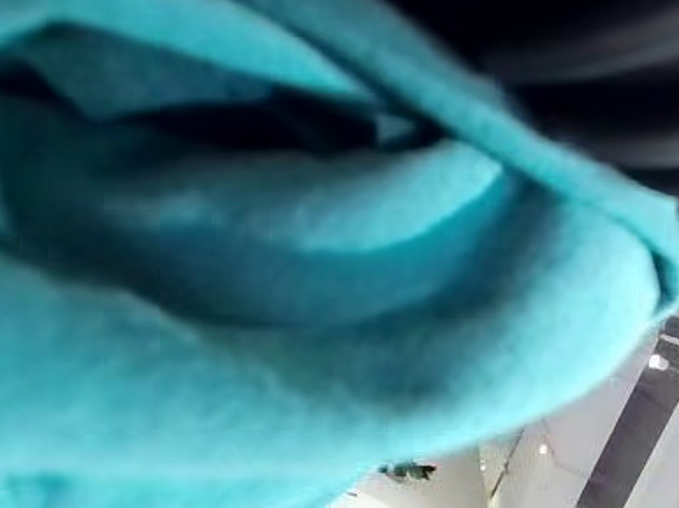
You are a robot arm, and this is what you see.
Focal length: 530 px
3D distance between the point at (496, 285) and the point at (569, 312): 1 cm
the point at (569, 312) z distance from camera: 6 cm
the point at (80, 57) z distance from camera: 7 cm
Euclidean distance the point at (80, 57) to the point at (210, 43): 2 cm
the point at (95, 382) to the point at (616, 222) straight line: 6 cm
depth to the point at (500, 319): 6 cm
